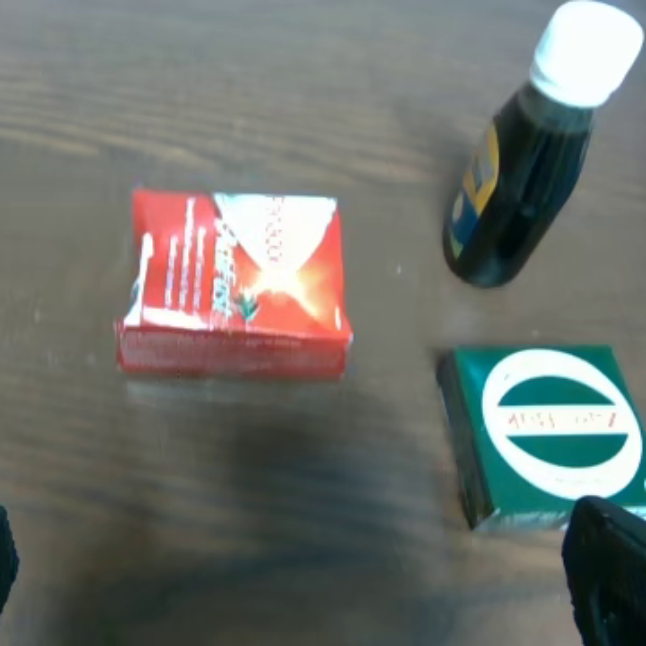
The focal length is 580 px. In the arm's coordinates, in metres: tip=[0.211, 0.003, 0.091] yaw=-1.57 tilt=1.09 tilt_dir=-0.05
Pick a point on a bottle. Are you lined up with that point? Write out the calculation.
Bottle: pixel (532, 153)
Where the gripper would land, going straight down: (238, 631)
Offset right in the picture ≈ 0.099 m
Offset up in the picture ≈ 0.149 m
Picture right, in the arm's axes = (cos(yaw), sin(yaw)) = (cos(-1.57), sin(-1.57)) = (0.001, -1.000)
Picture up, in the arm's axes = (-sin(yaw), cos(yaw)) = (1.000, 0.001)
Move = offset right × picture right + offset up × picture up = 0.099 × (0.001, -1.000) + 0.149 × (1.000, 0.001) = (0.149, -0.099) m
Goal = tip + move = (0.211, 0.003) + (0.149, -0.099) = (0.360, -0.096) m
Distance to move = √(0.149² + (-0.099)²) = 0.179 m
Lined up (within 0.02 m)? 0.179 ≥ 0.02, so no
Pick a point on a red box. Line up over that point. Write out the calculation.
Red box: pixel (234, 284)
Where the gripper would land, going straight down: (238, 631)
Offset right in the picture ≈ -0.007 m
Offset up in the picture ≈ 0.110 m
Picture right, in the arm's axes = (cos(yaw), sin(yaw)) = (cos(-1.57), sin(-1.57)) = (0.001, -1.000)
Picture up, in the arm's axes = (-sin(yaw), cos(yaw)) = (1.000, 0.001)
Move = offset right × picture right + offset up × picture up = -0.007 × (0.001, -1.000) + 0.110 × (1.000, 0.001) = (0.110, 0.007) m
Goal = tip + move = (0.211, 0.003) + (0.110, 0.007) = (0.321, 0.010) m
Distance to move = √(0.110² + 0.007²) = 0.110 m
Lined up already (within 0.02 m)? 0.110 ≥ 0.02, so no
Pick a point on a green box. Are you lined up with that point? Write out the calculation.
Green box: pixel (558, 436)
Where the gripper would land, going straight down: (238, 631)
Offset right in the picture ≈ 0.107 m
Offset up in the picture ≈ 0.058 m
Picture right, in the arm's axes = (cos(yaw), sin(yaw)) = (cos(-1.57), sin(-1.57)) = (0.001, -1.000)
Picture up, in the arm's axes = (-sin(yaw), cos(yaw)) = (1.000, 0.001)
Move = offset right × picture right + offset up × picture up = 0.107 × (0.001, -1.000) + 0.058 × (1.000, 0.001) = (0.058, -0.107) m
Goal = tip + move = (0.211, 0.003) + (0.058, -0.107) = (0.269, -0.104) m
Distance to move = √(0.058² + (-0.107)²) = 0.122 m
Lined up (within 0.02 m)? 0.122 ≥ 0.02, so no
